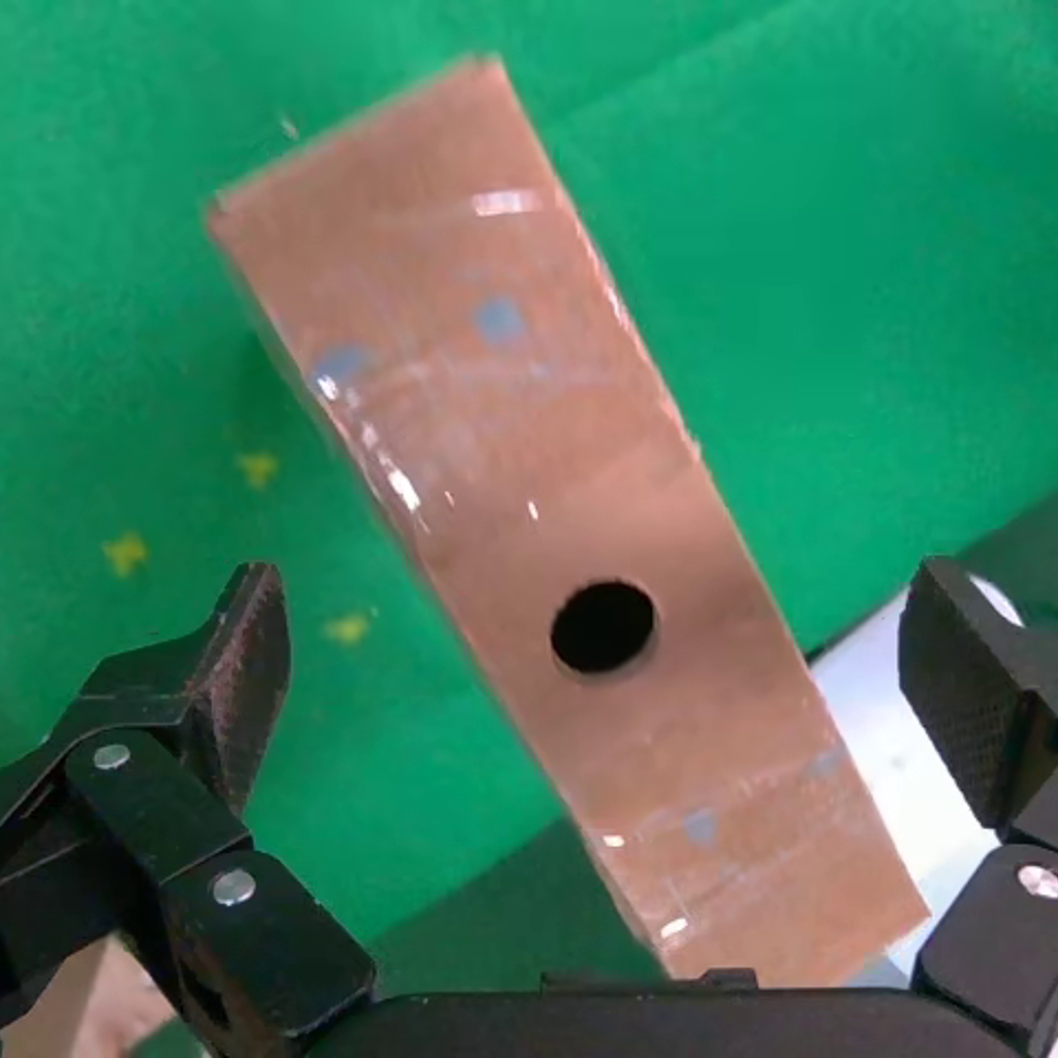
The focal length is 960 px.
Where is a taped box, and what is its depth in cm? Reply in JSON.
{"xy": [408, 247], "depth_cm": 14.4}
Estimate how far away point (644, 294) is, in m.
0.378
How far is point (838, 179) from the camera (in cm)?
39.1
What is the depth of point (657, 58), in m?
0.358
